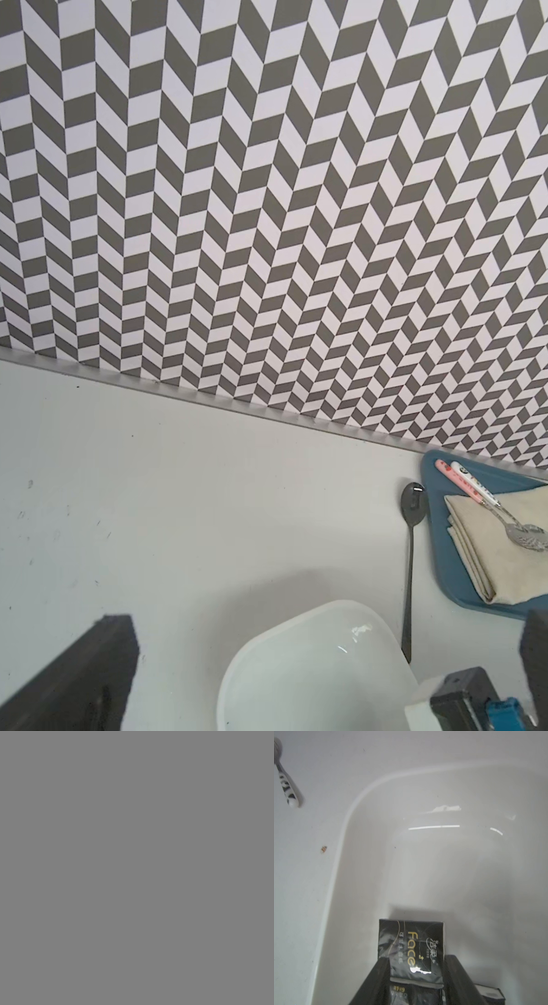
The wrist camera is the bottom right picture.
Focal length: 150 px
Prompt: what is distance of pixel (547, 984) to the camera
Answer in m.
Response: ~0.129 meters.

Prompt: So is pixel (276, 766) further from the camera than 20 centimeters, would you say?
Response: Yes.

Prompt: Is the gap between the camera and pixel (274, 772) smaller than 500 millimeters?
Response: Yes.

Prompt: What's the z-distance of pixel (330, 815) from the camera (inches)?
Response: ~8.7 inches.

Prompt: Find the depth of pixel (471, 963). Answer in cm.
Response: ~14.2 centimeters.

